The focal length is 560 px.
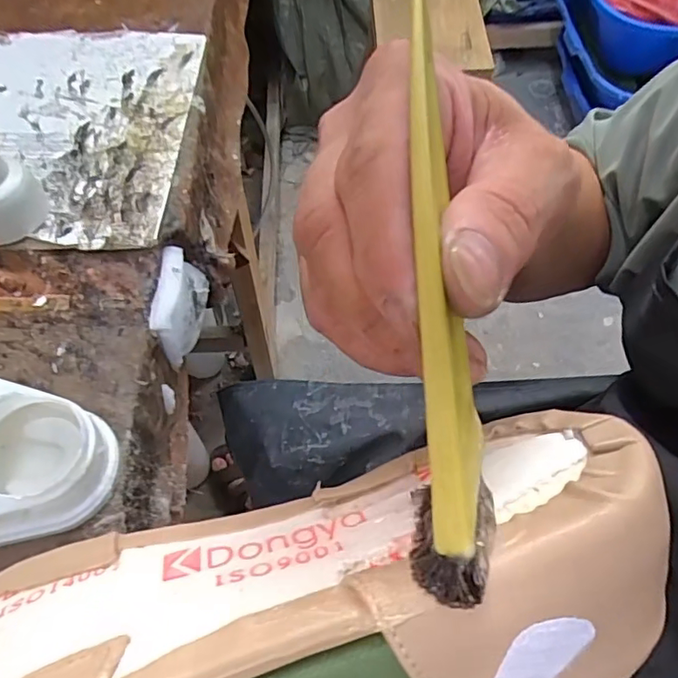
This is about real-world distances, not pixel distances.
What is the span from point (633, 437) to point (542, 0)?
5.635 feet

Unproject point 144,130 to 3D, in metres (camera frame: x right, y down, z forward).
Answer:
(-0.181, -0.192, 0.536)

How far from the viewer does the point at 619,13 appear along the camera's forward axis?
1197 millimetres

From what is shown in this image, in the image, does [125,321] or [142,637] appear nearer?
[142,637]

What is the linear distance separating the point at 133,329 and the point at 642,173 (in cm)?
34.6

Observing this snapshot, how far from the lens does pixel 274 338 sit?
3.932ft

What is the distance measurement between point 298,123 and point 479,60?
0.593 metres

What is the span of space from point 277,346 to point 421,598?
1.095 metres

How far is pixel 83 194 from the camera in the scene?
1.610 ft

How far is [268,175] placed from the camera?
48.75 inches

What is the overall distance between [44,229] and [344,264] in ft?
1.386

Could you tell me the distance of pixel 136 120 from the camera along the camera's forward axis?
54.4 centimetres

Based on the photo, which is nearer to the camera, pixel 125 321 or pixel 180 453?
pixel 125 321

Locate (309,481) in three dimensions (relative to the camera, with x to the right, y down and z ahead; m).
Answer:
(-0.030, 0.142, 0.548)

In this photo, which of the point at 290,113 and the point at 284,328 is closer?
the point at 284,328

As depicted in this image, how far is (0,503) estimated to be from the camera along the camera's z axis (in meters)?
0.312

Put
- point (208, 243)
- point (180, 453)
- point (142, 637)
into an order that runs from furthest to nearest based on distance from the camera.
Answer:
point (208, 243)
point (180, 453)
point (142, 637)

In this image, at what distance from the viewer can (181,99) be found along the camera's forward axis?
1.830ft

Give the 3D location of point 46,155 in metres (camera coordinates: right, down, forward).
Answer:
(-0.266, -0.165, 0.520)

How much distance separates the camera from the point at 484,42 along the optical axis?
105.2 cm

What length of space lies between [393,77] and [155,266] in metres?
0.356

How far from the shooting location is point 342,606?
113mm

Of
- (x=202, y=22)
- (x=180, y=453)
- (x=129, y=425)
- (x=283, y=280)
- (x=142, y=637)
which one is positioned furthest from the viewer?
(x=283, y=280)
